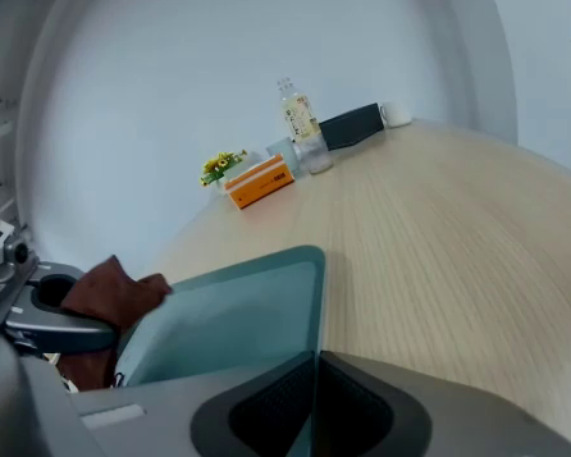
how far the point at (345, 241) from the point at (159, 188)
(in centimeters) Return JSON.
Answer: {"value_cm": 123.8}
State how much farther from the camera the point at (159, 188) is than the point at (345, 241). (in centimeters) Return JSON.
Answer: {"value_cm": 90.3}
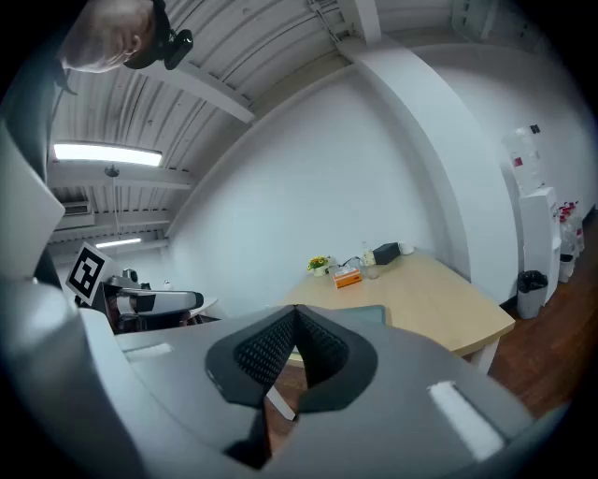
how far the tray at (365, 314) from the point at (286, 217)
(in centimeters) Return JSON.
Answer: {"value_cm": 113.6}
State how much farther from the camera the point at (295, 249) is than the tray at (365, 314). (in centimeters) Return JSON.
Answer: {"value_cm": 96.0}
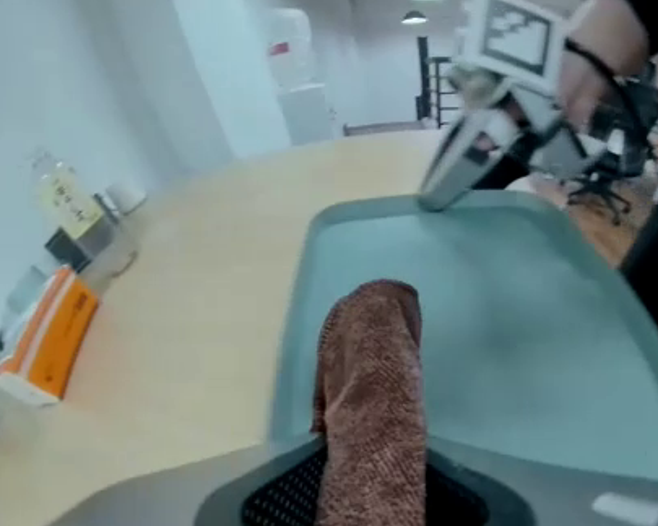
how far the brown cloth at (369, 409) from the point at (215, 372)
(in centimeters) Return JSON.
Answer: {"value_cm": 12.2}
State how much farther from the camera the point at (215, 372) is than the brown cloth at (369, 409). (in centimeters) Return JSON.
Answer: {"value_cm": 7.5}
